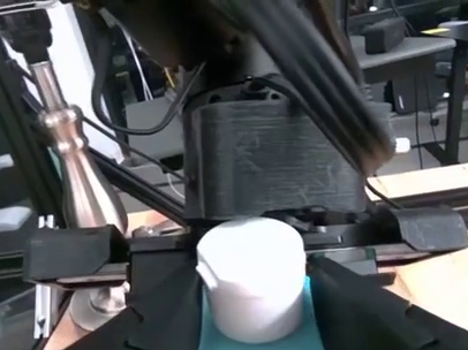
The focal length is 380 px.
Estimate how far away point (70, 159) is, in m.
0.348
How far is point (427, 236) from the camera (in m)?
0.156
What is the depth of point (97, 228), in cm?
15.1
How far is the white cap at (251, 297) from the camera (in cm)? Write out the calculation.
Real span ~ 3.2 cm
Opposite edges: (251, 219), (251, 342)
Span in pixels = 342 - 219 = 123 px
Distance from the camera = focal length * real span / span in pixels = 380 * 3.2 / 123 = 9.9 cm
